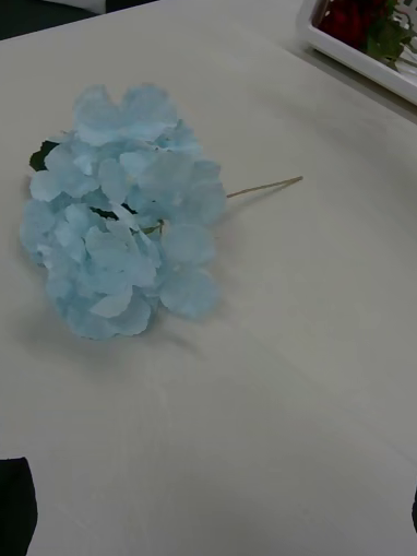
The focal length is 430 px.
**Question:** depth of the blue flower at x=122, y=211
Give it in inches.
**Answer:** Looks like 10.2 in.

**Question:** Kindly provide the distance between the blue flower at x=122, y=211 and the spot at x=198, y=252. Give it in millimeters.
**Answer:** It's about 57 mm.

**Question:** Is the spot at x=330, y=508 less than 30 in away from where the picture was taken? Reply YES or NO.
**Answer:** YES

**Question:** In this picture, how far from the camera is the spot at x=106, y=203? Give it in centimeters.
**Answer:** About 30.2 cm.

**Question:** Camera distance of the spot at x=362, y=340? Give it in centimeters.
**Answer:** Approximately 35.4 cm.

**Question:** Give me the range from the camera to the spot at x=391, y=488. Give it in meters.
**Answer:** It's roughly 0.288 m from the lens.

